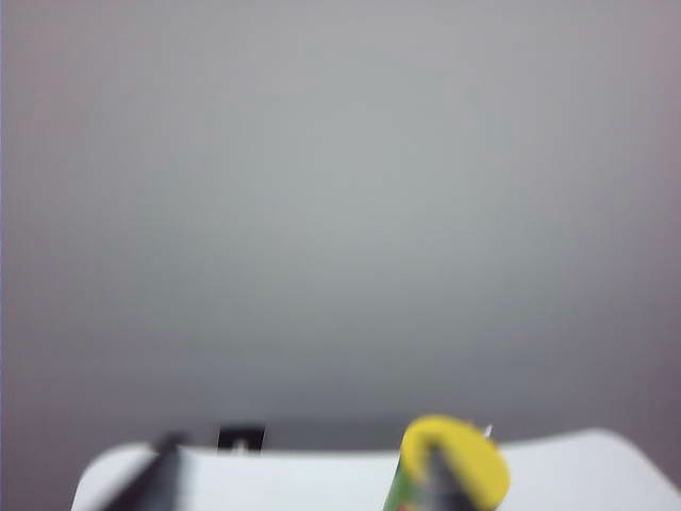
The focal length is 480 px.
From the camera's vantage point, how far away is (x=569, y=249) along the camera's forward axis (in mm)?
892

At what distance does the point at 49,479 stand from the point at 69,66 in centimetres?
75.8

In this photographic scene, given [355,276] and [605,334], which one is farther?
[605,334]

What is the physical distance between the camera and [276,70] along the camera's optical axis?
0.673 meters

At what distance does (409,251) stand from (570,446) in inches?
14.90

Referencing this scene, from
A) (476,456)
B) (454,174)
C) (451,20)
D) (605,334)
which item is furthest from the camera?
(605,334)

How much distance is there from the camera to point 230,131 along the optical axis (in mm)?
702

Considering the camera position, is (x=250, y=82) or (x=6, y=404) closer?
(x=250, y=82)

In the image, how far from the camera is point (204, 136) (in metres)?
0.699

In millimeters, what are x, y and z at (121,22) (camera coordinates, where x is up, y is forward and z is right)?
(299, 620, -291)

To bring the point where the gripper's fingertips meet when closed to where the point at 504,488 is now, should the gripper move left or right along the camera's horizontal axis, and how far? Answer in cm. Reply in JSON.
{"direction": "right", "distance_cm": 10.6}

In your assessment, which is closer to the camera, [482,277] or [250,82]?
[250,82]

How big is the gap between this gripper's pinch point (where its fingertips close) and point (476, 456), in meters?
0.262

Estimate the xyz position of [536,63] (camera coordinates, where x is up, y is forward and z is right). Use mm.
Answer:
(286, 718, 277)

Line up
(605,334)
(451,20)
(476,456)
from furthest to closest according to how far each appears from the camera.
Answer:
(605,334) > (451,20) > (476,456)

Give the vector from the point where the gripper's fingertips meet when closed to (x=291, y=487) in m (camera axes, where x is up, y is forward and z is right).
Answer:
(-0.207, 0.422, -0.053)

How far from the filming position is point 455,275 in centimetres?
88.0

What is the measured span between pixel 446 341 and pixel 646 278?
16.17 inches

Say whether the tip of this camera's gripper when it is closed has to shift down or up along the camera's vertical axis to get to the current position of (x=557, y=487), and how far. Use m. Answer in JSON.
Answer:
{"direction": "down", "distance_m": 0.242}

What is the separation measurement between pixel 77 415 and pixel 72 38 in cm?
63.2

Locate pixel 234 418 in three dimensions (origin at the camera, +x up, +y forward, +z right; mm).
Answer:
(-317, 948, -225)

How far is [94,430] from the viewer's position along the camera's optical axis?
0.892 m

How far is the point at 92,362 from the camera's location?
83.0 centimetres

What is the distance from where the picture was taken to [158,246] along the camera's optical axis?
2.501ft

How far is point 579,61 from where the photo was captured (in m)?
0.727

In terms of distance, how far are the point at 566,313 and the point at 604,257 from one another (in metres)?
0.133

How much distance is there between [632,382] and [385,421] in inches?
22.44
